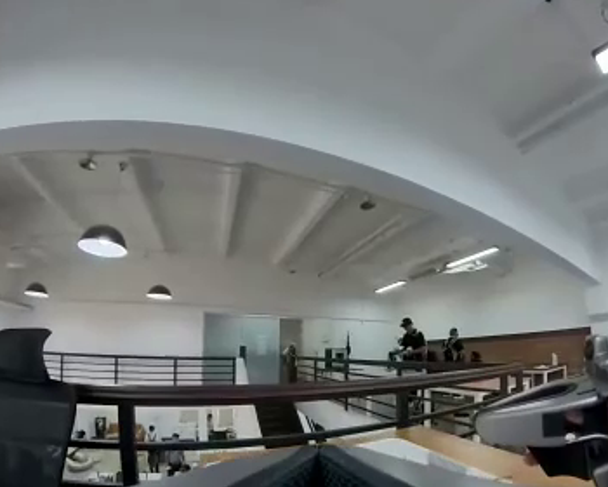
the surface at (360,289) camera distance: 24 feet.
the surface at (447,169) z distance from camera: 6 feet.
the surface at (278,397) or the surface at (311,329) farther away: The surface at (311,329).
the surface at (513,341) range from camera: 14 feet.
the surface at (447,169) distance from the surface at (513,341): 15 feet.
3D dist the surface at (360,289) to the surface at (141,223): 19 feet.
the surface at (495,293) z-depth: 16 feet.
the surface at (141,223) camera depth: 16 feet.
